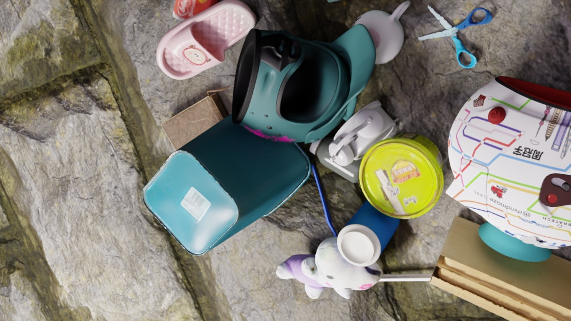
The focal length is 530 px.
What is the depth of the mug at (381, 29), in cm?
88.2
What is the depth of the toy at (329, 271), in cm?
101.7
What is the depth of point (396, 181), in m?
0.877
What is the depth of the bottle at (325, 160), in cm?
98.2
